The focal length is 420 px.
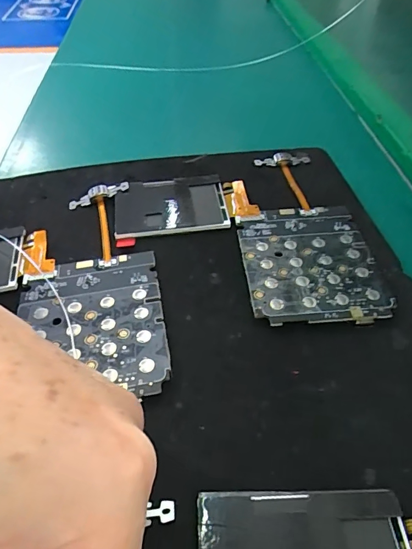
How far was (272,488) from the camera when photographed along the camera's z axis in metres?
0.133

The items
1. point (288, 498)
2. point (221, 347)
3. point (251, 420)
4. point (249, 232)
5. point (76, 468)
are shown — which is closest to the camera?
point (76, 468)

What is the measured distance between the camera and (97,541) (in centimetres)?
8.4

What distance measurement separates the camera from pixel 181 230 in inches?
8.66

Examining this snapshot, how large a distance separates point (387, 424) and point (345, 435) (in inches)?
0.63

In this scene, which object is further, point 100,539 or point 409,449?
point 409,449

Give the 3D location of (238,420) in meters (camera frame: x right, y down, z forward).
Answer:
(0.012, 0.053, 0.152)

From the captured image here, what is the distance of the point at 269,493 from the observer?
5.17 inches

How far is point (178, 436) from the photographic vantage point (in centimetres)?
14.8

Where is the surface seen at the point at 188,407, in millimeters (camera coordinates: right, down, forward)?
(-7, 49, 155)

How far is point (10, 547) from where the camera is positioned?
8.1 cm

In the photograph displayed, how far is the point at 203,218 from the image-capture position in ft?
0.737

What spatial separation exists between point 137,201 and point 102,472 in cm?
17.0

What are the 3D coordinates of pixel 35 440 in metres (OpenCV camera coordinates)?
(-0.034, 0.033, 0.084)

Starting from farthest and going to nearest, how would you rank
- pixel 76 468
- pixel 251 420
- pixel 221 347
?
1. pixel 221 347
2. pixel 251 420
3. pixel 76 468

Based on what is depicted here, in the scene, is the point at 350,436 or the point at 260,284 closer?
the point at 350,436

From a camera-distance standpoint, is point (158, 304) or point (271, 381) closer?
point (271, 381)

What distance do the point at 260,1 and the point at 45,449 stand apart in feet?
2.461

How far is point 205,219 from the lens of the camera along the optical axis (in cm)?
22.4

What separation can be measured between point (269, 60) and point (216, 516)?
43.4cm

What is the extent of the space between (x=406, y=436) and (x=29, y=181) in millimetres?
243

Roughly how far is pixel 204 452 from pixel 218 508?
2.0 cm

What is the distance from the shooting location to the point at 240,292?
19.0 cm
